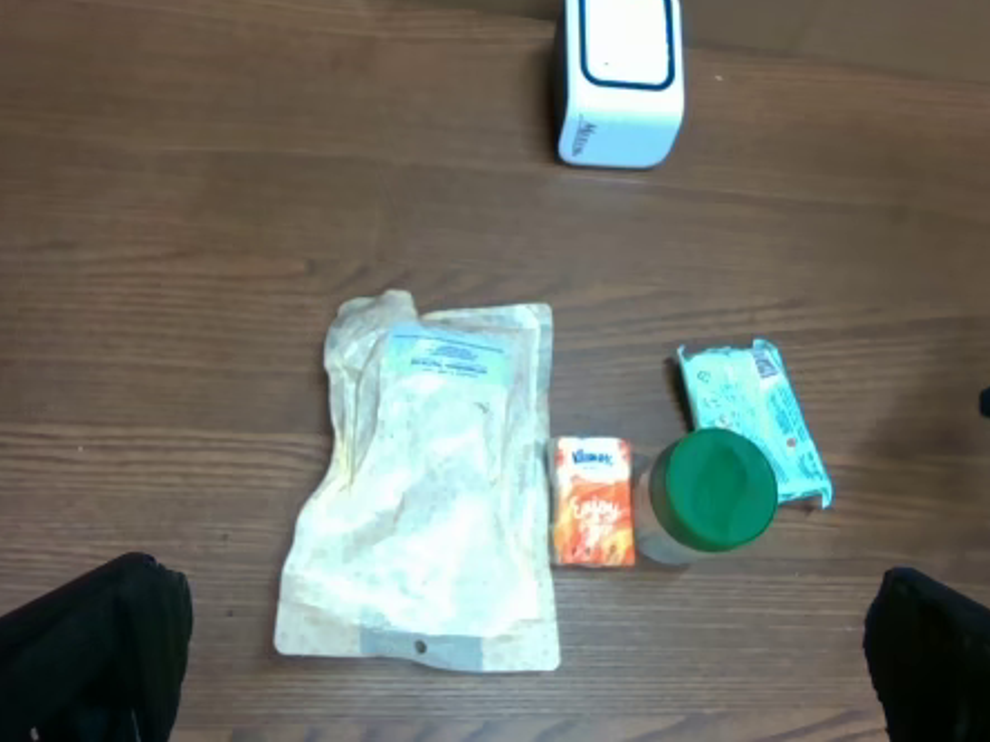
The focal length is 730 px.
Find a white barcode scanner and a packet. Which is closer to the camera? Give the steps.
White barcode scanner: at (620, 27), depth ≈ 52.8 cm
Packet: at (591, 459), depth ≈ 44.1 cm
Depths: 44.1 < 52.8
Answer: packet
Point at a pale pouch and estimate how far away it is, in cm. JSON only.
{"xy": [416, 582], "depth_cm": 40.3}
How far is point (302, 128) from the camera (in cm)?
53.4
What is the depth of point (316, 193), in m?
0.514
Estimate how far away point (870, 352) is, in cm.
55.4
